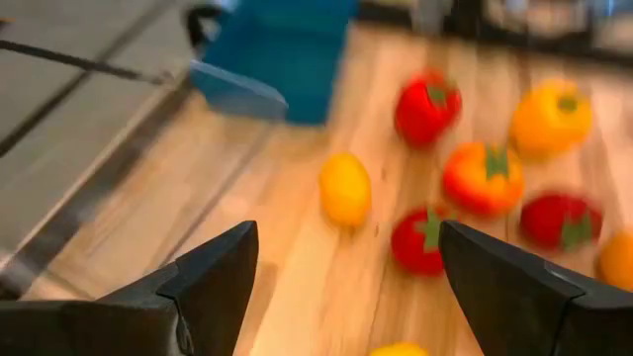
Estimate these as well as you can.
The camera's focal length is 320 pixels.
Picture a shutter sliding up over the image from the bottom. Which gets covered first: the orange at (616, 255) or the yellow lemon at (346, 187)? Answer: the orange
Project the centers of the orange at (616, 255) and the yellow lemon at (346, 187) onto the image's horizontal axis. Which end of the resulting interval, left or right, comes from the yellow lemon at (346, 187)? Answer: left
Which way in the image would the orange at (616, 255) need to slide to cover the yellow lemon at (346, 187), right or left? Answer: left
